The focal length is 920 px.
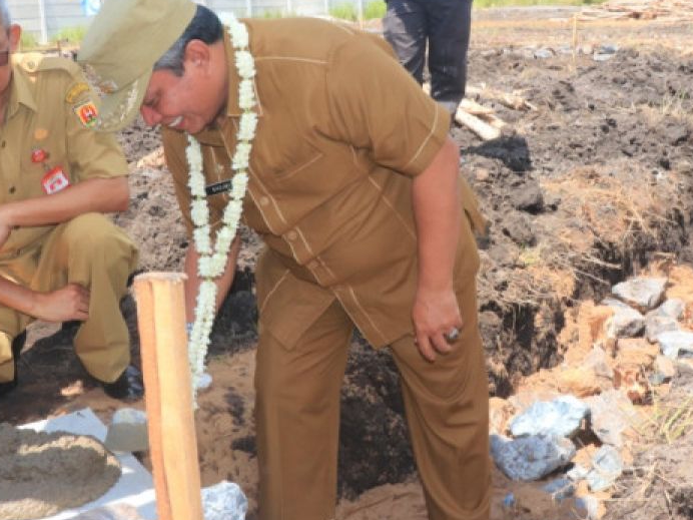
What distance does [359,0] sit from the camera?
34.1 metres

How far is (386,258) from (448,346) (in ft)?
1.07

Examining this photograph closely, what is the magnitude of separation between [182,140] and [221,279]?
1.61ft

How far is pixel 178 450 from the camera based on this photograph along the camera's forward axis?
1.52m

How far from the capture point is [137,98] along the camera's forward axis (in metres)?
2.23

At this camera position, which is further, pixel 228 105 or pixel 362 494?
pixel 362 494

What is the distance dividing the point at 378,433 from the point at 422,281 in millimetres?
1549

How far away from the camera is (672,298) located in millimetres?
5995

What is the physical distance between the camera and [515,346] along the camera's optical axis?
4.96 metres

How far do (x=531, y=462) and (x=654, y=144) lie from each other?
4.09m

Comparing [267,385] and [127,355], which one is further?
[127,355]

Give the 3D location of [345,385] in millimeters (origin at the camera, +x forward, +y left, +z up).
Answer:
(4102, 1, -553)

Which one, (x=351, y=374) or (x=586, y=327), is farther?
(x=586, y=327)

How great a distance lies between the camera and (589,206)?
6.10 m

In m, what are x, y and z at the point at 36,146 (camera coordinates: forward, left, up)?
(3.57, 1.20, 0.44)

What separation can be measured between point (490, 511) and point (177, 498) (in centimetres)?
205

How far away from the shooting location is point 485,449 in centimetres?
310

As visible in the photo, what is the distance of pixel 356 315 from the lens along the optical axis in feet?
9.56

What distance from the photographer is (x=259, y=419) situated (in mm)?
3088

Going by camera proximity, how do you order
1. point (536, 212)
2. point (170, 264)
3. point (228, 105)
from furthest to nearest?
point (536, 212)
point (170, 264)
point (228, 105)

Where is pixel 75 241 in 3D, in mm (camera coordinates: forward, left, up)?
(3494, 1019, 69)

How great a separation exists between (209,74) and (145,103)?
0.18 metres

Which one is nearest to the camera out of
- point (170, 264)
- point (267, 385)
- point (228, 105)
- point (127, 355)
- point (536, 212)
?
point (228, 105)
